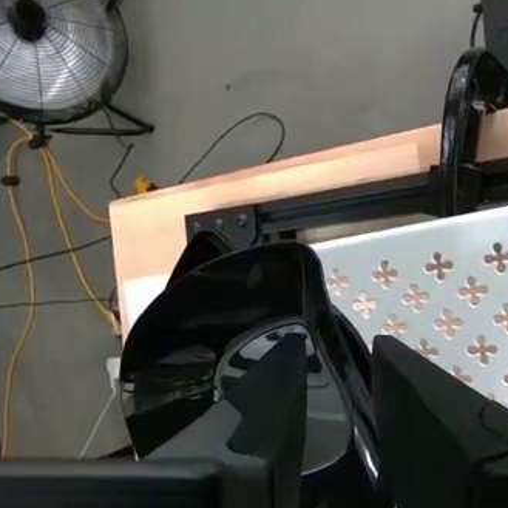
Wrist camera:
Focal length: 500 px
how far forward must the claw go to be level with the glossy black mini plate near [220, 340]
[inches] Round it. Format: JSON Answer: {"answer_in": 1}
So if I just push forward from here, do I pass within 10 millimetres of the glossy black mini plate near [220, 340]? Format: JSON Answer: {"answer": false}
